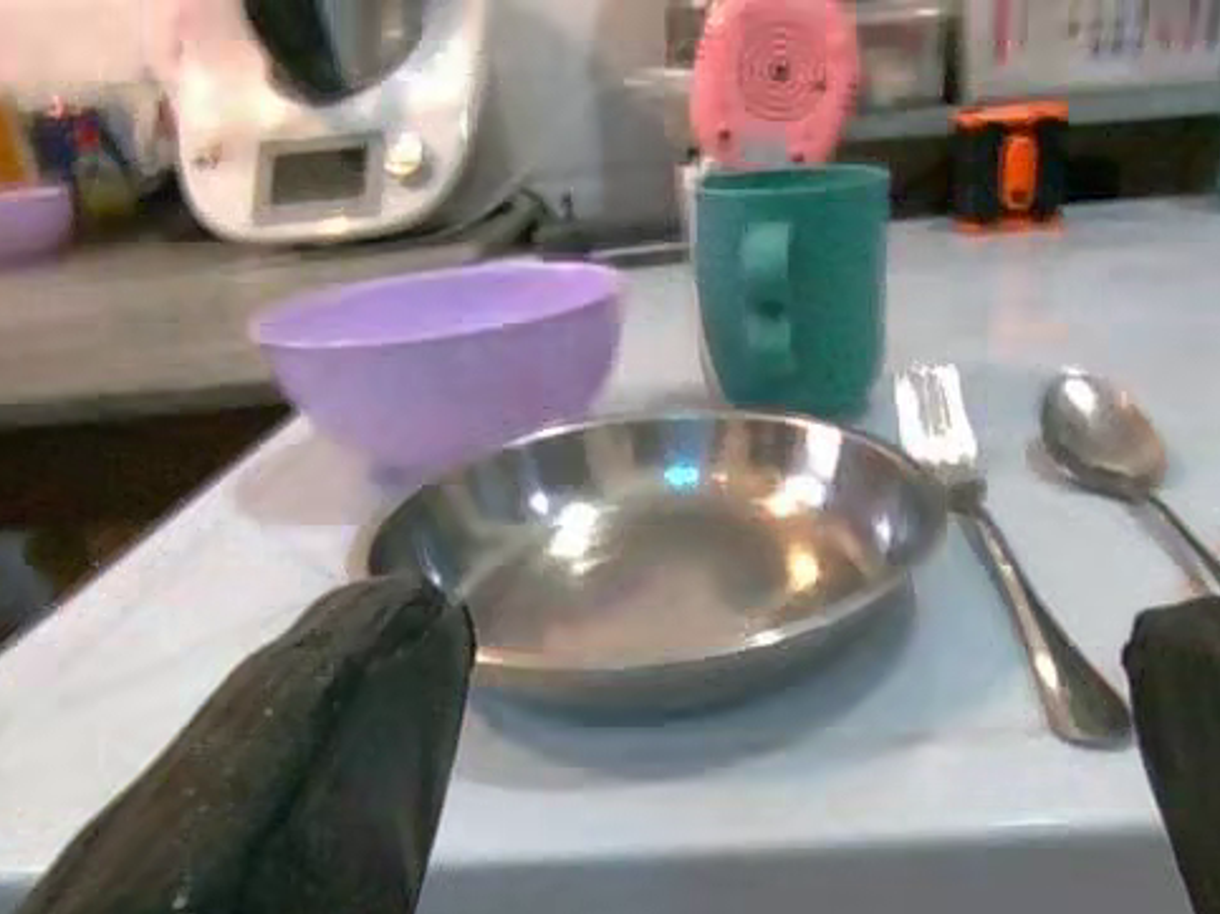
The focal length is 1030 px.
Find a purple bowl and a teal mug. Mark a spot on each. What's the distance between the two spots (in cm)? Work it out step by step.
Purple bowl: at (440, 354), depth: about 34.0 cm
Teal mug: at (794, 284), depth: about 37.0 cm
Offset in the image plane: about 12.2 cm
Depth offset = 37.0 - 34.0 = 3.0 cm
Straight-line distance = sqrt(offset in the image plane^2 + depth offset^2) = sqrt(12.2^2 + 3.0^2) = 12.6 cm
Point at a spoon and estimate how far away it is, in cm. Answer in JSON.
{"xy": [1110, 458], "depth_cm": 34.2}
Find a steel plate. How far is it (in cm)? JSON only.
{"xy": [655, 554], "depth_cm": 31.8}
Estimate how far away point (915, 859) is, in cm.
20.4
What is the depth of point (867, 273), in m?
0.390
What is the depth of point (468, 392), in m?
0.354
